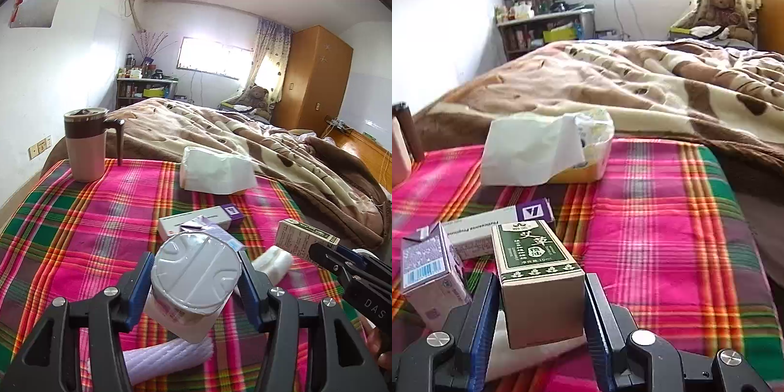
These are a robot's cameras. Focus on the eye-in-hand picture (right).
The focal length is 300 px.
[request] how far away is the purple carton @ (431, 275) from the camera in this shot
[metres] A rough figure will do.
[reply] 0.16m
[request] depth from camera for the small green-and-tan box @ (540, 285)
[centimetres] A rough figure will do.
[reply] 10cm
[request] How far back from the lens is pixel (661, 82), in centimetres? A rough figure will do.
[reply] 77cm
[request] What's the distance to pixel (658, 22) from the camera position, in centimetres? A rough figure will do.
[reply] 220cm
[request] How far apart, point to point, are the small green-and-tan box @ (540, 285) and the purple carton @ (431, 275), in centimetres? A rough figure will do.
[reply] 10cm
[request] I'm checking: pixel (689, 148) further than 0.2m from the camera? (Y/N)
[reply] Y
